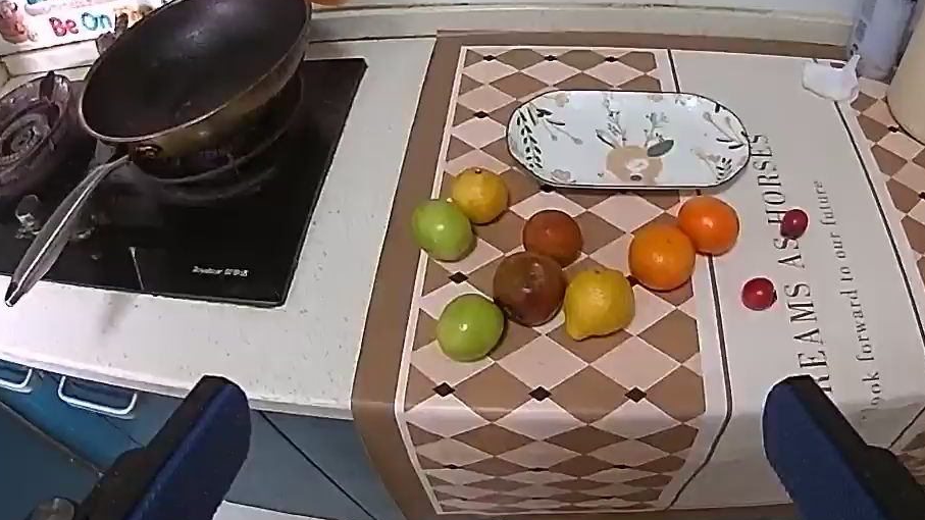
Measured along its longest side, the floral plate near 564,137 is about 10.9 inches.
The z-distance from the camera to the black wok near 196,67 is 29.2 inches.
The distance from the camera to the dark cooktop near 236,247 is 24.8 inches.
